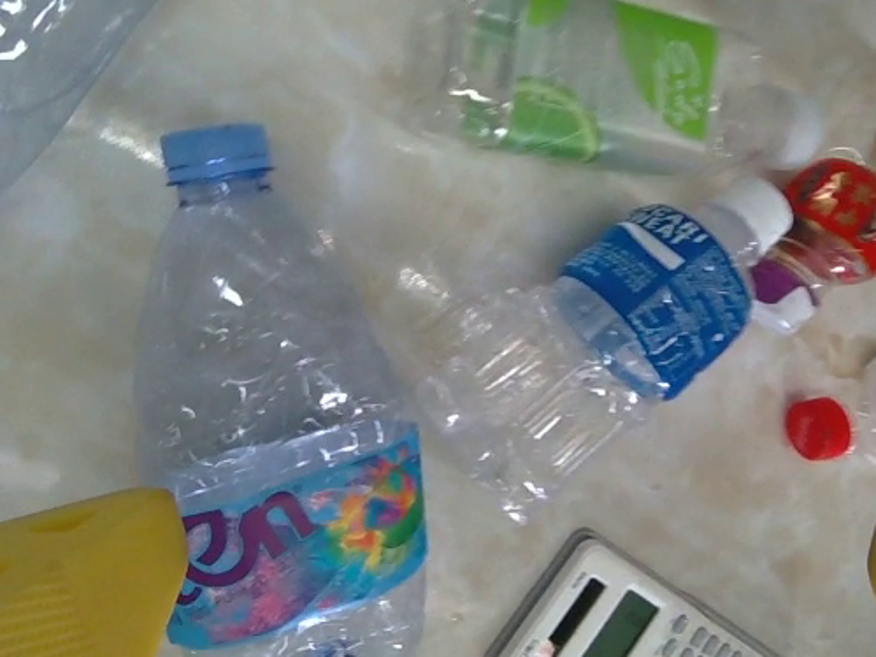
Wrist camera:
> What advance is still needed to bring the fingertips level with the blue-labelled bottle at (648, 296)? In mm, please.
144 millimetres from the fingertips.
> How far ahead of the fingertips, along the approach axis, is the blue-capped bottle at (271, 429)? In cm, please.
Looks like 9.9 centimetres.
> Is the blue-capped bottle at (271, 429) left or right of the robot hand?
Left, that's it.
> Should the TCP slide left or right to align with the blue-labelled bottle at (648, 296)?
From what I can see, right.
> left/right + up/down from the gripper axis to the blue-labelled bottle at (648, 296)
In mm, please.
You'd move 42 millimetres right and 40 millimetres down.
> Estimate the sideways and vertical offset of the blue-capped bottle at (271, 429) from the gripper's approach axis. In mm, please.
The gripper should go 78 millimetres left and 63 millimetres down.
